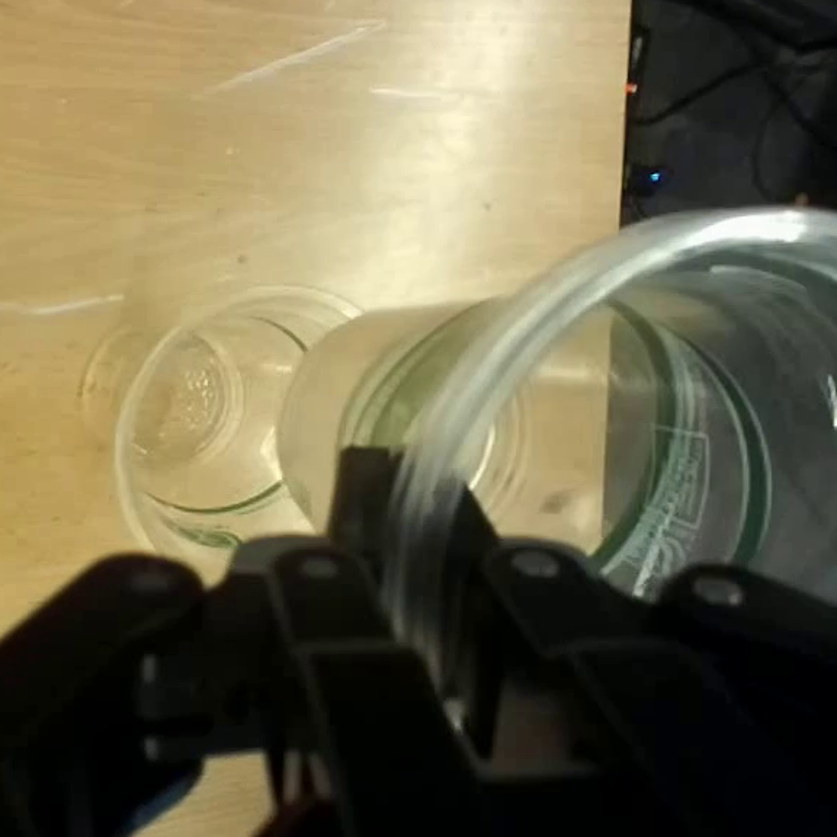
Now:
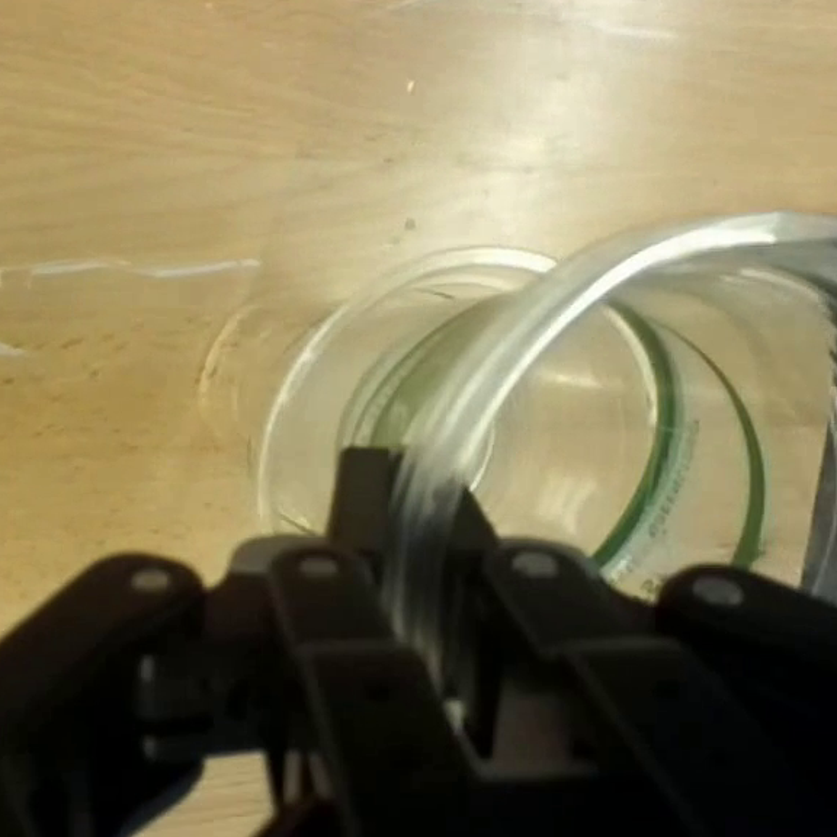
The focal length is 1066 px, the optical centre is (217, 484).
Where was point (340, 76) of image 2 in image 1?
[173, 147]
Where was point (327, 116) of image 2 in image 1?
[166, 179]
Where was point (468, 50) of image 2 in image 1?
[274, 119]
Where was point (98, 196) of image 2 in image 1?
out of view
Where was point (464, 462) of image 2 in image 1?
moved
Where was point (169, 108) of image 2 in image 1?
[38, 181]
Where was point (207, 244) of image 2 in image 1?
[78, 286]
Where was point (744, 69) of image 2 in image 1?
[501, 117]
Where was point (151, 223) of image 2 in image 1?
[31, 272]
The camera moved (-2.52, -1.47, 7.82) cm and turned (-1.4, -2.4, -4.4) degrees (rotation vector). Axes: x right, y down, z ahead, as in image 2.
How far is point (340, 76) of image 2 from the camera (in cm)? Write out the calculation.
Same point in image 1: (173, 147)
Lens distortion: small
Without the rotation = (173, 147) rotated by (1.4, 2.4, 4.4) degrees = (245, 118)
Parallax in x = 245 - 340 = -95 px
Pixels from centre = 245 - 217 = 28 px
Depth = (focal length · move right - pixels from centre · move ahead) / parallax = (1066 · (-2.52) - 28 · 7.82) / (-95) = (-2686.32 - 218.96) / (-95) = -2905.28 / (-95) = 30.6 cm
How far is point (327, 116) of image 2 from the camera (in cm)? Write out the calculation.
Same point in image 1: (166, 179)
Lens distortion: small
Without the rotation = (166, 179) rotated by (1.4, 2.4, 4.4) degrees = (235, 150)
Parallax in x = 235 - 327 = -92 px
Pixels from centre = 235 - 217 = 18 px
Depth = (focal length · move right - pixels from centre · move ahead) / parallax = (1066 · (-2.52) - 18 · 7.82) / (-92) = (-2686.32 - 140.76) / (-92) = -2827.08 / (-92) = 30.7 cm
